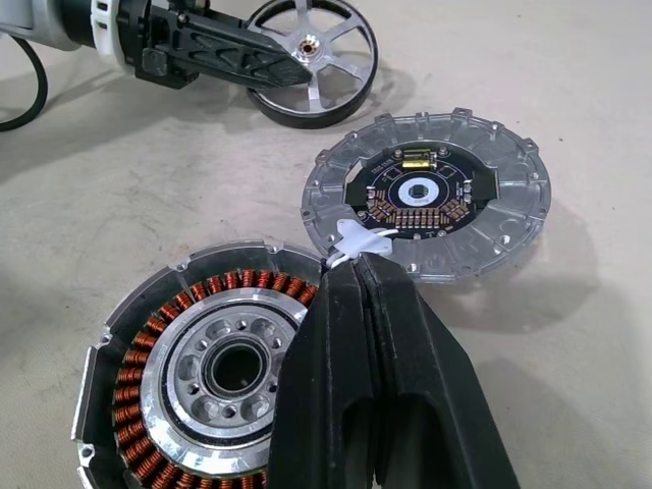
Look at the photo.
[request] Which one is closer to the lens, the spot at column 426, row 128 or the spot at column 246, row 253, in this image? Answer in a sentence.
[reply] The spot at column 246, row 253 is closest.
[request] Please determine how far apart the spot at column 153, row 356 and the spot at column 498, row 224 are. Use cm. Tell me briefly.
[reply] roughly 12.6 centimeters
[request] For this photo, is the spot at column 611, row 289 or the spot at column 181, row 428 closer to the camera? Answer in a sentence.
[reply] That's the spot at column 181, row 428.
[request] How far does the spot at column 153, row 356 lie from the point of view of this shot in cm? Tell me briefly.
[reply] About 13.1 centimeters.
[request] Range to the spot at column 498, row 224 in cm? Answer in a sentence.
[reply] It's 14.1 centimeters away.
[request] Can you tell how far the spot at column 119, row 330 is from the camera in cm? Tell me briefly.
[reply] Estimated at 13.7 centimeters.
